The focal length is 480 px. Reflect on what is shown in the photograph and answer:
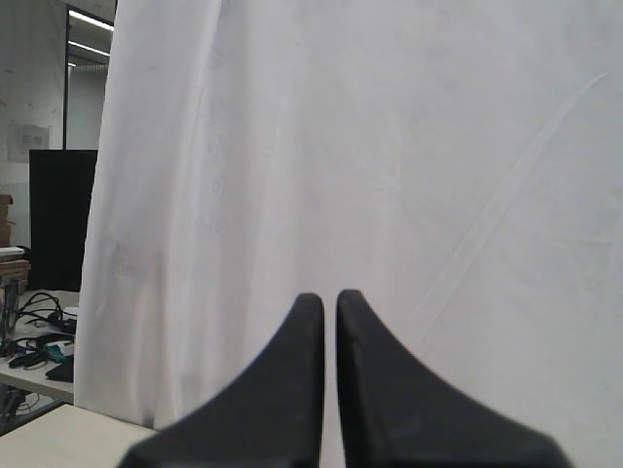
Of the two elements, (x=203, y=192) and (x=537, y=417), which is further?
(x=203, y=192)

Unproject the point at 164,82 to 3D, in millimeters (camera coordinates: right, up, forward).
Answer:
(-255, 232, 842)

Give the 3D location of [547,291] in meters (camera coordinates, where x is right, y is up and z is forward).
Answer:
(0.340, -0.108, 0.693)

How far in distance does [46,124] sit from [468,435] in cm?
514.4

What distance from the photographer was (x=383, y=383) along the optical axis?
0.242 feet

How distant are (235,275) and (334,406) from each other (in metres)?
0.275

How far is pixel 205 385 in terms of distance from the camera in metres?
0.870

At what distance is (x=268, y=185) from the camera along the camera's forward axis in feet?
2.615

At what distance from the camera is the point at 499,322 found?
717 millimetres

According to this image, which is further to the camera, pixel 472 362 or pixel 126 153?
pixel 126 153

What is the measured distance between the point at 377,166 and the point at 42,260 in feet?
3.552

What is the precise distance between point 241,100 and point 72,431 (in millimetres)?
695

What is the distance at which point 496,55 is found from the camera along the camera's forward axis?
693 mm

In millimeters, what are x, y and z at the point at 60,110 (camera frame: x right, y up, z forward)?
(-2370, 994, 4600)

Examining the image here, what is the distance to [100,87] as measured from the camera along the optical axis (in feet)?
16.154

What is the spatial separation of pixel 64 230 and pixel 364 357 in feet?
4.673

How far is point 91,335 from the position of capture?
943 millimetres

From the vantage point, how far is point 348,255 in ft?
2.549

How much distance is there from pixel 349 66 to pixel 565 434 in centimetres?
63.2

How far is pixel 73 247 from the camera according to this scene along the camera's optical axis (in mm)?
1326

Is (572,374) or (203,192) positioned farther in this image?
(203,192)
